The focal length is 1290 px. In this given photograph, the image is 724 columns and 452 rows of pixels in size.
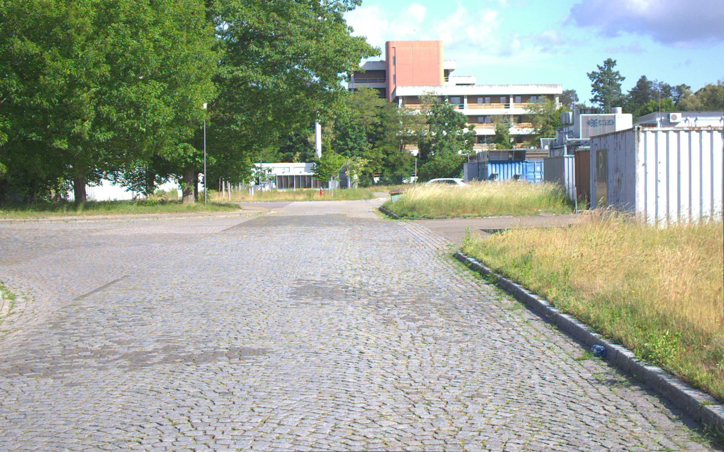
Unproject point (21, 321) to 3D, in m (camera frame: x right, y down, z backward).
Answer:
(-3.91, 1.15, -14.94)

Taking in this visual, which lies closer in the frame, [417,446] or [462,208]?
[417,446]

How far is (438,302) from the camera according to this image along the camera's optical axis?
16.1 metres

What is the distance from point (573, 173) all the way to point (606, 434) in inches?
2117

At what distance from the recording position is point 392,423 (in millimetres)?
8112

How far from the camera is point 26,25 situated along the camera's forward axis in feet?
168

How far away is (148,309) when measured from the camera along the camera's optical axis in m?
15.2

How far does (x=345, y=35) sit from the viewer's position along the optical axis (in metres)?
69.4

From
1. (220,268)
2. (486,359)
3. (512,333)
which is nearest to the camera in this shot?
(486,359)

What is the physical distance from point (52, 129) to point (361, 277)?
1351 inches

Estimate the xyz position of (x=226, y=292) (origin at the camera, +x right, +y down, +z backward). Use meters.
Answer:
(-1.77, 0.93, -17.20)

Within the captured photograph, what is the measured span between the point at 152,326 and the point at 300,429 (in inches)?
232

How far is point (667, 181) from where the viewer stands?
2979 centimetres

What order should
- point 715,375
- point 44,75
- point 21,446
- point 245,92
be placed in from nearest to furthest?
point 21,446 < point 715,375 < point 44,75 < point 245,92

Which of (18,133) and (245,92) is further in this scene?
(245,92)

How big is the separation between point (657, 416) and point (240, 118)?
59.8 meters

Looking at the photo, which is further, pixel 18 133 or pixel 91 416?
pixel 18 133

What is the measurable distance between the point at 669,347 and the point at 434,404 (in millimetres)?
1965

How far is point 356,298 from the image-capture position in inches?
642

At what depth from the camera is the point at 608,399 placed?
30.7 ft

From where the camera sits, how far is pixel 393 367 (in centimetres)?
1038

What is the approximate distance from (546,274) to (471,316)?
3347mm

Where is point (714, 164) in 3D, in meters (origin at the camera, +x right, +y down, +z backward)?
(8.16, -1.31, -29.74)
